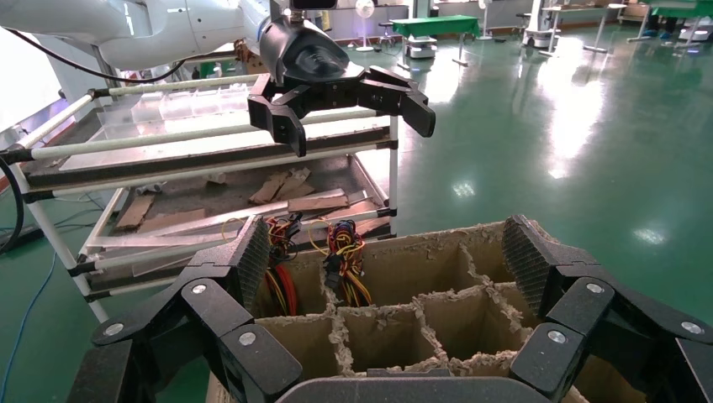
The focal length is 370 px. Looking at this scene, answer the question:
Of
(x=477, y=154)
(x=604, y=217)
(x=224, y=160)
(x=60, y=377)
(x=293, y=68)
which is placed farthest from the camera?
(x=477, y=154)

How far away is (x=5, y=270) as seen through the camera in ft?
6.55

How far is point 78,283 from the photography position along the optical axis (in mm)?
1173

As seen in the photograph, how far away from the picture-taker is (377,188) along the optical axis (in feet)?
5.03

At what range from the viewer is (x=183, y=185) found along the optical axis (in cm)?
170.0

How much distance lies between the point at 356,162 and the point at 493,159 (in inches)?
60.54

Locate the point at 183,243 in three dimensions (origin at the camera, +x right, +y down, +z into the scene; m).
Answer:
(-0.623, 0.132, 1.295)

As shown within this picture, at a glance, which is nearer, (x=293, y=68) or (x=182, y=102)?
(x=293, y=68)

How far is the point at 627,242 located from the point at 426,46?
4.66 meters

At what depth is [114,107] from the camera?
135.3cm

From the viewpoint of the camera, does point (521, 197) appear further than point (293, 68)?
Yes

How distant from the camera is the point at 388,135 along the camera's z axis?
1.20 m

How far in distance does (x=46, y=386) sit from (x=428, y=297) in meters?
1.74

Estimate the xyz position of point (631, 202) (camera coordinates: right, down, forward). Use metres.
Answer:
(1.749, -0.020, 2.332)

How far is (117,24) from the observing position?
484 mm

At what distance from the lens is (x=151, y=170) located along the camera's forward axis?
1047 millimetres

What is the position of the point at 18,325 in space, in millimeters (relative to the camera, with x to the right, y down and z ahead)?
(-1571, 553, 1678)

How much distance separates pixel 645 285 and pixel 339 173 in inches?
61.53

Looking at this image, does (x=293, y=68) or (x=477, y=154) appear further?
(x=477, y=154)

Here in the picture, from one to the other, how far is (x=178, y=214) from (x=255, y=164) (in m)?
0.58

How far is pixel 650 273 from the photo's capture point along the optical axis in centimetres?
180.8

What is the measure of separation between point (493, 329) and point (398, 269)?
0.15 meters

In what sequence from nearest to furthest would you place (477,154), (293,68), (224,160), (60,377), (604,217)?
1. (293,68)
2. (224,160)
3. (60,377)
4. (604,217)
5. (477,154)
